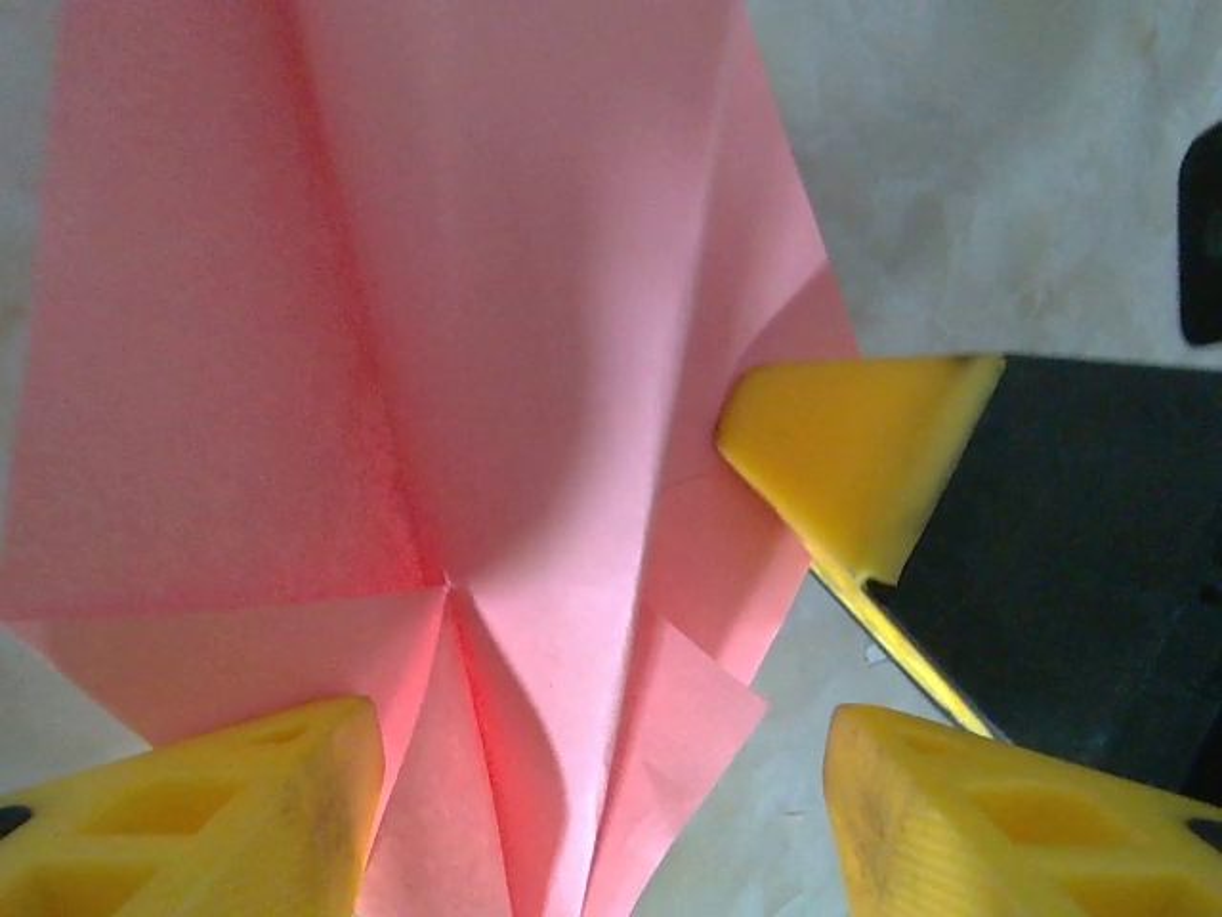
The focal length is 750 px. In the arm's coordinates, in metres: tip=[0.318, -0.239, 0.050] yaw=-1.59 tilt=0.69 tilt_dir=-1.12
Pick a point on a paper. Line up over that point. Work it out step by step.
Paper: pixel (413, 281)
Where the gripper would land: (539, 692)
Error right in the picture ≈ -0.012 m
Error up in the picture ≈ 0.056 m
Picture right, in the arm's axes = (cos(yaw), sin(yaw)) = (cos(-1.59), sin(-1.59)) = (-0.019, -1.000)
Picture up, in the arm's axes = (-sin(yaw), cos(yaw)) = (1.000, -0.019)
Move = error right · picture right + error up · picture up = -0.012 · (-0.019, -1.000) + 0.056 · (1.000, -0.019) = (0.056, 0.011) m
New position = tip + move = (0.318, -0.239) + (0.056, 0.011) = (0.374, -0.228) m
Length of the move = √(0.056² + 0.011²) = 0.057 m
Already lined up (within 0.02 m)? 0.057 ≥ 0.02, so no
